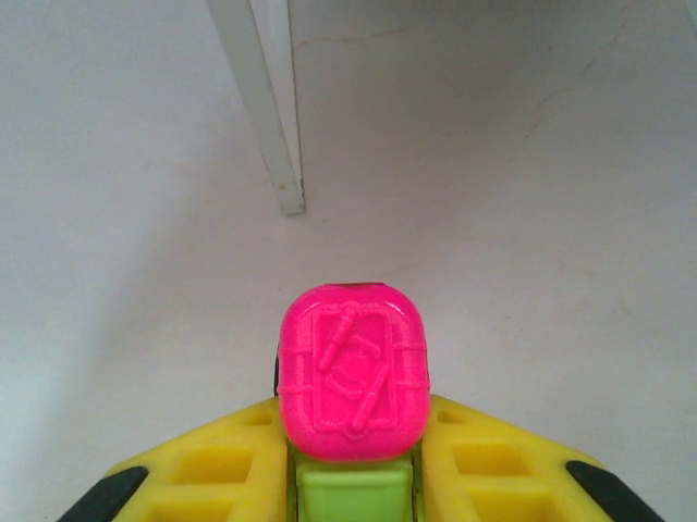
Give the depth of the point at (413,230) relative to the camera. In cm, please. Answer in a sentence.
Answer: In camera coordinates, the point at (413,230) has a depth of 24.2 centimetres.
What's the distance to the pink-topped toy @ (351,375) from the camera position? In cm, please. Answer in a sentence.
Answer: The pink-topped toy @ (351,375) sits 7.0 centimetres from the camera.
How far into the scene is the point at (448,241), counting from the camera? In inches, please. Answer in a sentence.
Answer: The distance from the camera to the point at (448,241) is 9.4 inches.
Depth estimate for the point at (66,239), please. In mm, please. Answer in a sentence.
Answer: The depth of the point at (66,239) is 240 millimetres.
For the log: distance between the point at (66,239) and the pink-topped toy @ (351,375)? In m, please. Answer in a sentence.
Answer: The vector from the point at (66,239) to the pink-topped toy @ (351,375) has a length of 0.236 metres.
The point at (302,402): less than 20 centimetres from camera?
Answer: yes
